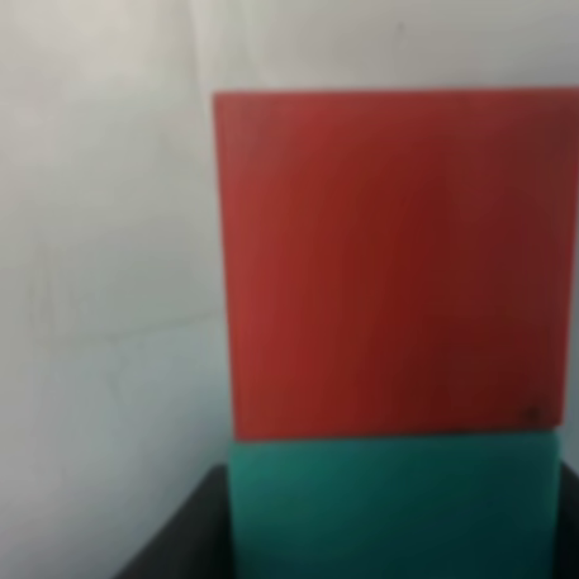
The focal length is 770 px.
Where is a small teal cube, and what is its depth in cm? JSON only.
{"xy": [389, 520], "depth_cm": 9.5}
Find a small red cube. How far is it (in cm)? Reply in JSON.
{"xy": [394, 254], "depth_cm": 8.7}
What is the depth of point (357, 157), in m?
0.085
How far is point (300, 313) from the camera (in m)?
0.088
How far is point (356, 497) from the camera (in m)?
0.094
